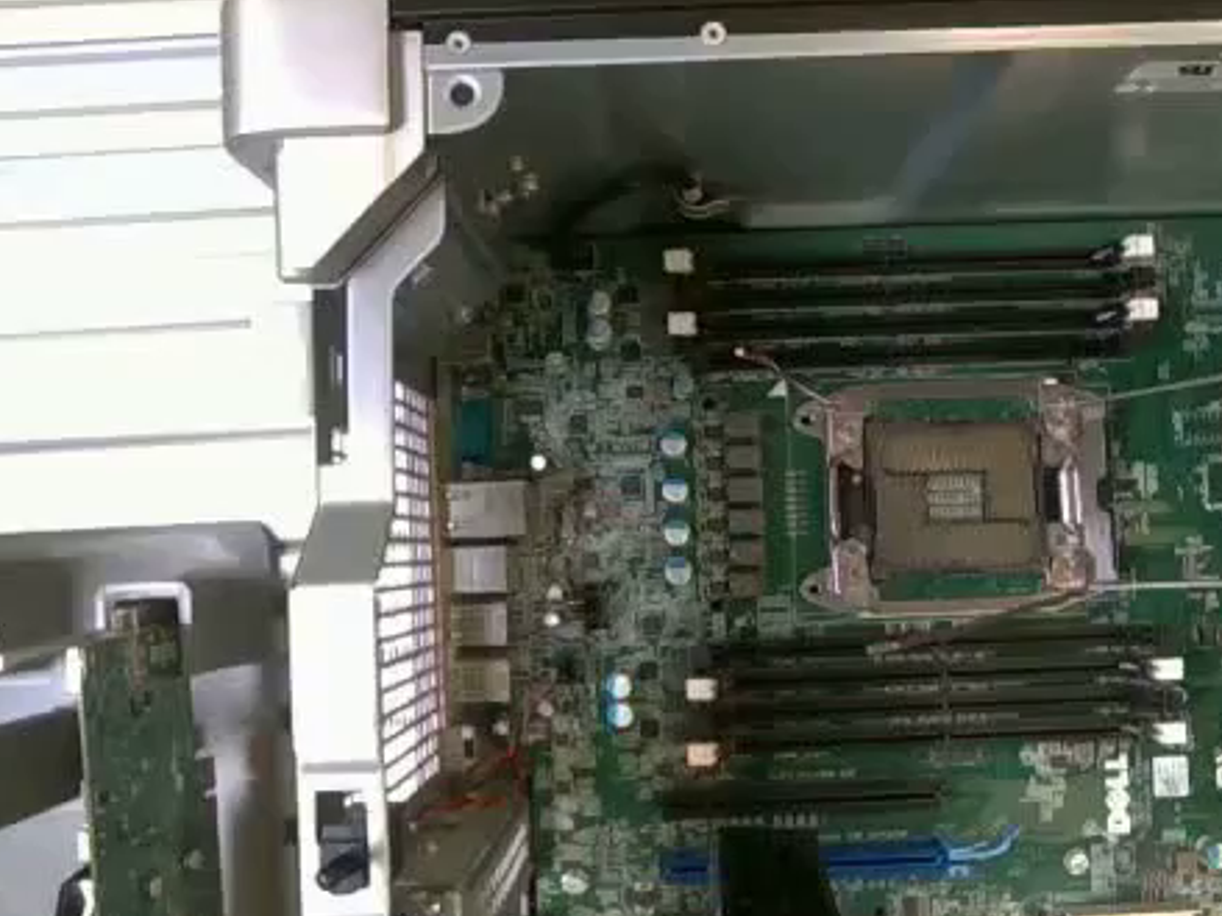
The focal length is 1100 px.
Seen from the camera, the processor chip at (953, 485) lies at a depth of 14 in.
The real-world width of the processor chip at (953, 485) is close to 2 in.
